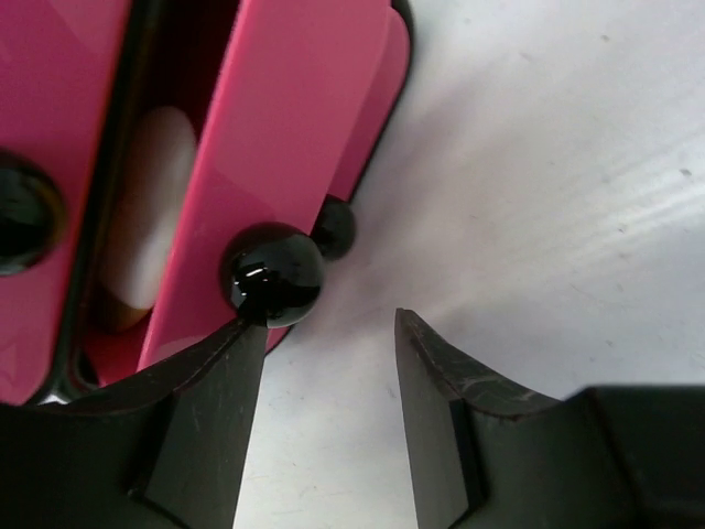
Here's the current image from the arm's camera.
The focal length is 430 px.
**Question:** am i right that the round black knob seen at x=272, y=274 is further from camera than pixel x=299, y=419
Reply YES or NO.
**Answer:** NO

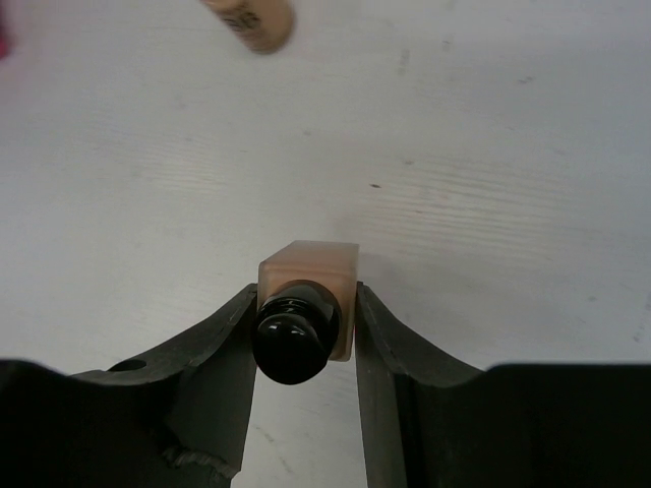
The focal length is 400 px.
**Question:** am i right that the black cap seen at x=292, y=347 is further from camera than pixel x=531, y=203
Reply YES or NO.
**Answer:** NO

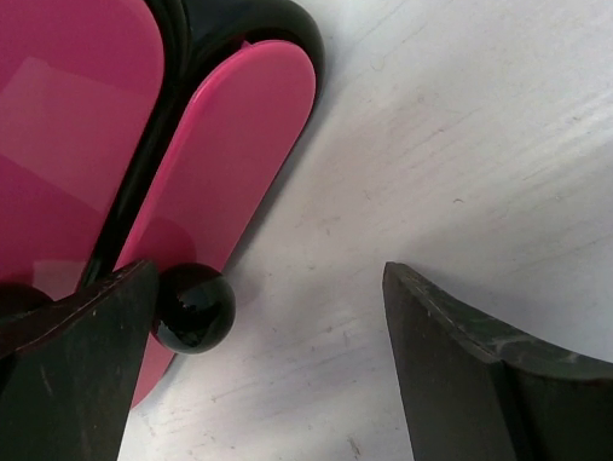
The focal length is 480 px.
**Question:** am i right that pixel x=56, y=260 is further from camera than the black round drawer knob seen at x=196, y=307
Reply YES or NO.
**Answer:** NO

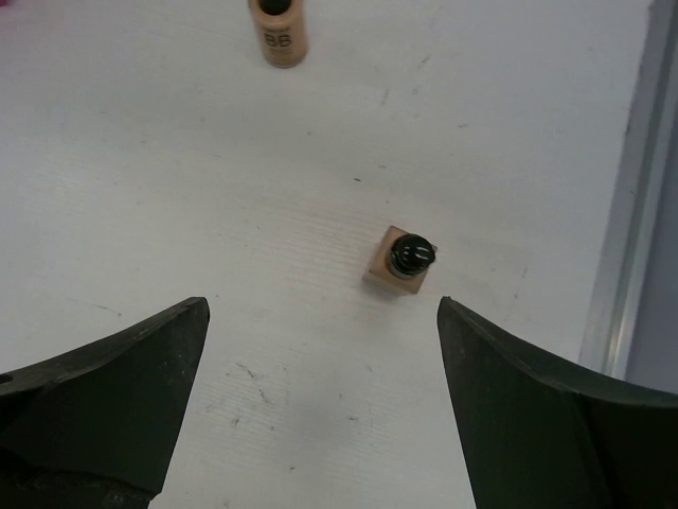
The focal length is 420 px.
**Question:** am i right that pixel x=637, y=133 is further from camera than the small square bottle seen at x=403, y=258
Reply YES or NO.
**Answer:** YES

